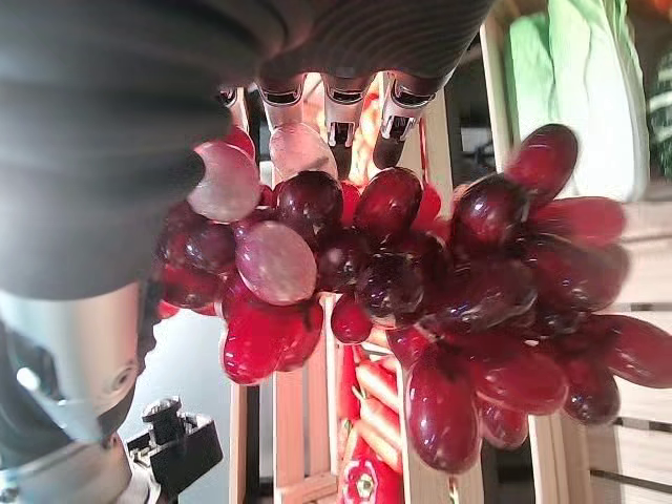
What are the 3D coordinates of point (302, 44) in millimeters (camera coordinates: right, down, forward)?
(-3, -43, 65)

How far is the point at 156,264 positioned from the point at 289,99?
0.232 feet

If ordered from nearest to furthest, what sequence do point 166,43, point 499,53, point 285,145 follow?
point 166,43
point 285,145
point 499,53

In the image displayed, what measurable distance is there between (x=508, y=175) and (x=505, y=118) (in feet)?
1.50

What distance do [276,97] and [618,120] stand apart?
1.446 feet

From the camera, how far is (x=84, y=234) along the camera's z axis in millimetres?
45

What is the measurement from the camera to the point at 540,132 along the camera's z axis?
10.5 cm

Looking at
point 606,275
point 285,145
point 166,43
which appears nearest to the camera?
point 166,43

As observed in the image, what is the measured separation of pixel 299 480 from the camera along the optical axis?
0.66 metres

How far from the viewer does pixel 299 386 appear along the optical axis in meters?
0.70

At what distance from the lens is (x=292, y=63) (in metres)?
0.07

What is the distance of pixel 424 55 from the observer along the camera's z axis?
2.93 inches

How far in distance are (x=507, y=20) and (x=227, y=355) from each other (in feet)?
2.10

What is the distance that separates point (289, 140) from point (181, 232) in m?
0.06

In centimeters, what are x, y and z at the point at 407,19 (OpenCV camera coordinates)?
(1.7, -4.6, 6.3)

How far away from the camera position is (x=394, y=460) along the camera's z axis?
0.47 metres

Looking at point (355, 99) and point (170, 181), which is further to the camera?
point (355, 99)

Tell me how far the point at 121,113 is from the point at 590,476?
0.66 metres

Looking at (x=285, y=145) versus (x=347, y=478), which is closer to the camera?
(x=285, y=145)

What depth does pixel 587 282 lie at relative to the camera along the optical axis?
89 millimetres

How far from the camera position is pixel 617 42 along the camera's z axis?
0.37 meters

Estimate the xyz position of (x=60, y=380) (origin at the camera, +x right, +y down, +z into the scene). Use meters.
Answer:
(-0.044, 0.020, 0.058)

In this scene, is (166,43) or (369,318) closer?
(166,43)
